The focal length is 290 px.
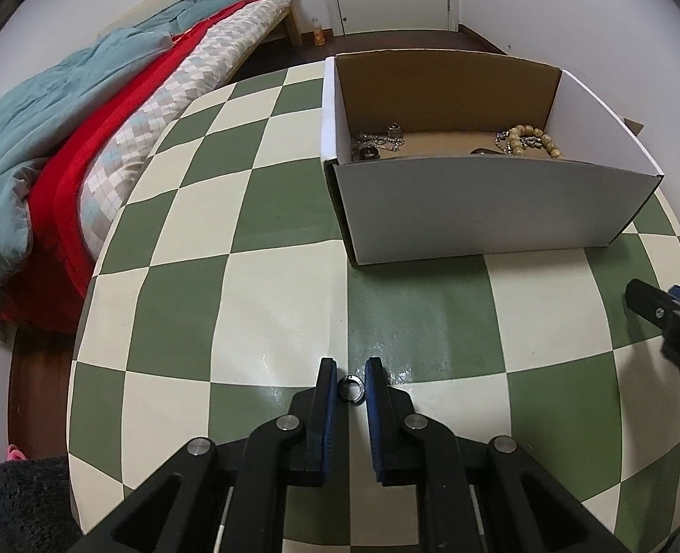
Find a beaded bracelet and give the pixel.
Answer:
[533, 139]

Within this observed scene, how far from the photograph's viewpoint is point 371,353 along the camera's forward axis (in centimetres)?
13.1

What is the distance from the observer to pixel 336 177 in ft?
0.325

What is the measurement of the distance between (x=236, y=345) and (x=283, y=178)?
0.121m

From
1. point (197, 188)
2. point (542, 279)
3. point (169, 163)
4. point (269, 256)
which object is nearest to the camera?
point (542, 279)

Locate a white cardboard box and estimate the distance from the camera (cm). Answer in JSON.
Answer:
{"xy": [488, 205], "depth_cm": 11.0}

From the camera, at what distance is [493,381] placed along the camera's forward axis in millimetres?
114

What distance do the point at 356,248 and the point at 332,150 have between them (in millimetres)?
55

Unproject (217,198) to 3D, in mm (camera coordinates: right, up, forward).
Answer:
(-93, 60, 202)

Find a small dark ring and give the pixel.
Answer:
[351, 389]

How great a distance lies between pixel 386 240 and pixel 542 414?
11.5 centimetres

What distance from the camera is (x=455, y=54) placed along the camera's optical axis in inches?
5.50

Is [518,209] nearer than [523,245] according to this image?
Yes

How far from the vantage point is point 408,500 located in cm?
9.6

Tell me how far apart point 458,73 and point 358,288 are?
16.4 cm

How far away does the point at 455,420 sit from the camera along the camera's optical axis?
0.361ft

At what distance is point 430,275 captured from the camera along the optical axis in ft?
0.474

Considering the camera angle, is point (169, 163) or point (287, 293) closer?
point (287, 293)

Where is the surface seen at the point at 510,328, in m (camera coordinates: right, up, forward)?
(0.085, -0.025, 0.124)

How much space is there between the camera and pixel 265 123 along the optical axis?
0.244 metres
